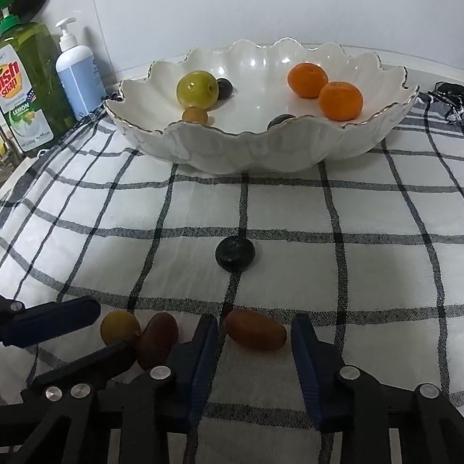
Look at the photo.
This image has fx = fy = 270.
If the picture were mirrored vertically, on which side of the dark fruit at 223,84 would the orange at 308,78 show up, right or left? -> Right.
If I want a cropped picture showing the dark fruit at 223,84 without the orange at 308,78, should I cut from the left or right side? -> Right.
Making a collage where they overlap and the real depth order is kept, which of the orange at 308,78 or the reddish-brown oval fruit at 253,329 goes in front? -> The reddish-brown oval fruit.
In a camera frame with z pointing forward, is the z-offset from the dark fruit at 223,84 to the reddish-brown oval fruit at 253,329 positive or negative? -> Negative.
